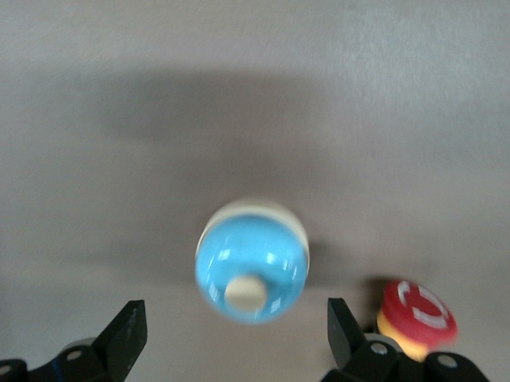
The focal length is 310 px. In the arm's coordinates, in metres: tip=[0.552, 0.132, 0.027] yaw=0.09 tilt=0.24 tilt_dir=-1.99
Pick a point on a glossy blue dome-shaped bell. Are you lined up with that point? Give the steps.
Glossy blue dome-shaped bell: at (252, 251)
Where the gripper would land: (236, 304)
Error right in the image ≈ 0.009 m
Error up in the image ≈ 0.036 m
Image right, in the arm's axes = (cos(yaw), sin(yaw)) = (cos(0.09), sin(0.09)) = (0.996, 0.090)
Image up, in the arm's axes = (-sin(yaw), cos(yaw)) = (-0.090, 0.996)
Move = error right * image right + error up * image up = 0.009 * (0.996, 0.090) + 0.036 * (-0.090, 0.996) = (0.006, 0.037) m
New position = tip + move = (0.552, 0.132) + (0.006, 0.037) = (0.558, 0.169) m
Distance to move = sqrt(0.006^2 + 0.037^2) = 0.037 m
Lined up (within 0.02 m)? 0.037 >= 0.02, so no
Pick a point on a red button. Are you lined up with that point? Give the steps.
Red button: at (413, 309)
Where the gripper would land: (236, 304)
Error right in the image ≈ 0.091 m
Error up in the image ≈ 0.000 m
Image right, in the arm's axes = (cos(yaw), sin(yaw)) = (cos(0.09), sin(0.09)) = (0.996, 0.090)
Image up, in the arm's axes = (-sin(yaw), cos(yaw)) = (-0.090, 0.996)
Move = error right * image right + error up * image up = 0.091 * (0.996, 0.090) + 0.000 * (-0.090, 0.996) = (0.091, 0.008) m
New position = tip + move = (0.552, 0.132) + (0.091, 0.008) = (0.643, 0.140) m
Distance to move = sqrt(0.091^2 + 0.008^2) = 0.091 m
Lined up (within 0.02 m)? 0.091 >= 0.02, so no
